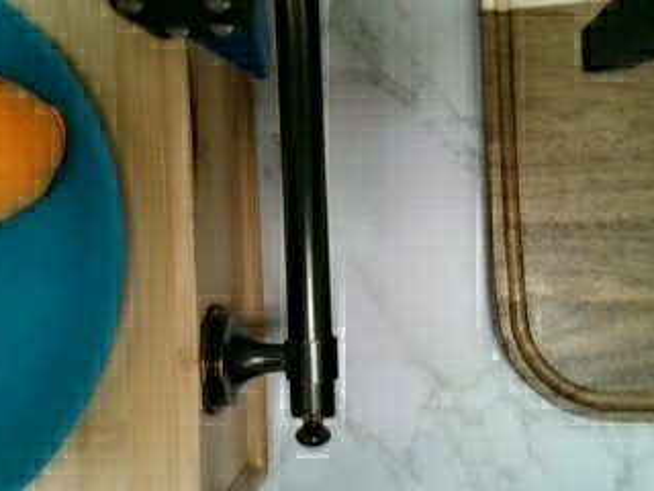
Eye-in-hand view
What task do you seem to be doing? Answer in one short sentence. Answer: I seem to be positioned near a dark bar handle on a wooden piece, perhaps to grasp it.
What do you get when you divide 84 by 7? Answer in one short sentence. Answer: Dividing 84 by 7 gives 12.
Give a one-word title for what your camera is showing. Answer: Handle
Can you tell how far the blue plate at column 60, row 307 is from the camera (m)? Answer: It's roughly 0.255 m from the lens.
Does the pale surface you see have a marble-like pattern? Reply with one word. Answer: Yes
